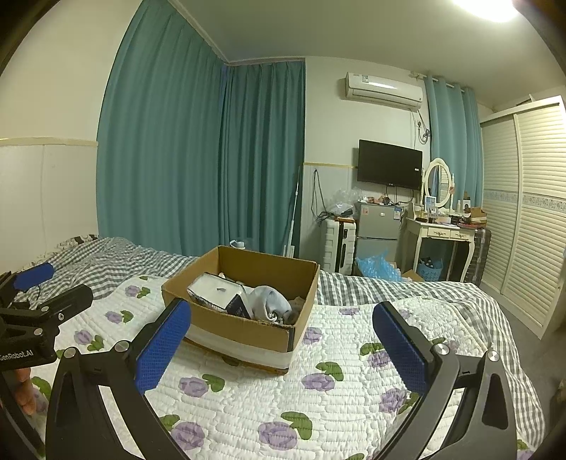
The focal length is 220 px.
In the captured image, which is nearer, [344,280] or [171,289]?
[171,289]

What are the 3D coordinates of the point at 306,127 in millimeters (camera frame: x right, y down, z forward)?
(242, -1135, 2050)

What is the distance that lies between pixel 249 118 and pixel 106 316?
233.3 centimetres

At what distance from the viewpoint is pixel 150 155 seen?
1170mm

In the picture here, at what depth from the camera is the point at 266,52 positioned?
5.815ft

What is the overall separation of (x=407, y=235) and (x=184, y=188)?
2090mm

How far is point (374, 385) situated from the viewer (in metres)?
0.248

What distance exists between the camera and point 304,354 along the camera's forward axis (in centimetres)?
32.8

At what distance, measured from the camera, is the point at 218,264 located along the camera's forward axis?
45.4cm

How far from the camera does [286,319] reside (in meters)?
0.333

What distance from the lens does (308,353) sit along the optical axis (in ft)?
1.084

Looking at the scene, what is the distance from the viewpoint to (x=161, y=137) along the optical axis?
1234mm

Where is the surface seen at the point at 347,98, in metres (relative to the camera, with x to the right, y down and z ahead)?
(0.680, -1.459, 1.895)

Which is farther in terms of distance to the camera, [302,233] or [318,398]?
[302,233]

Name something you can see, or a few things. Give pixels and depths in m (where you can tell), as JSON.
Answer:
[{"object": "light blue-grey soft cloth", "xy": [269, 303], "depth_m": 0.318}, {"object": "plastic-wrapped white pack", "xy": [216, 288], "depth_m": 0.291}, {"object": "louvred wardrobe", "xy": [524, 212]}, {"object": "dressing table", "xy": [442, 234], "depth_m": 1.617}, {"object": "small fridge", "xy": [377, 226], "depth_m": 1.770}]

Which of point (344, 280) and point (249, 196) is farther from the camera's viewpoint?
point (249, 196)

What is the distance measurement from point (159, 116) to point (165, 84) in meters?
0.267

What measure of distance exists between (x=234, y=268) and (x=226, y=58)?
8.563 ft
